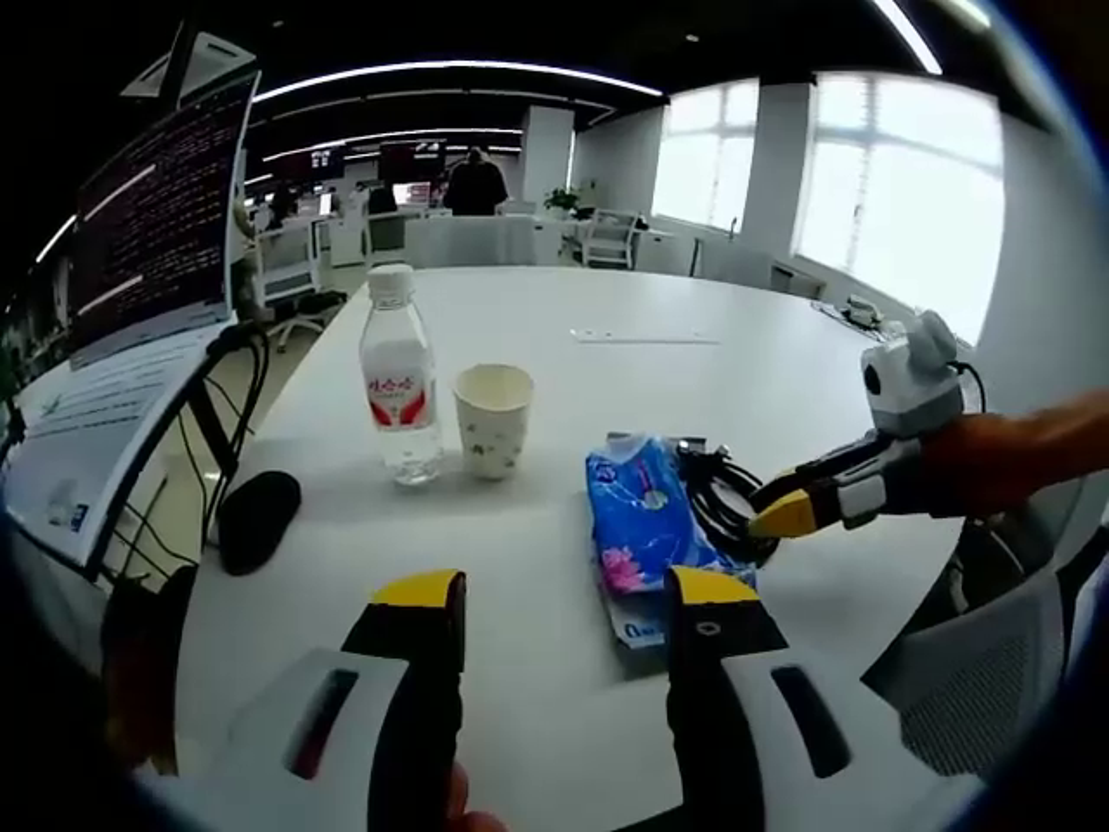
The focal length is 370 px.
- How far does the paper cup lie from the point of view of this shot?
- 311 millimeters or so.
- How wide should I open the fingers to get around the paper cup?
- It measures about 50 millimeters.
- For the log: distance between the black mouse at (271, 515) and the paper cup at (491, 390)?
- Roughly 220 millimeters.
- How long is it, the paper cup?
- It's 97 millimeters long.
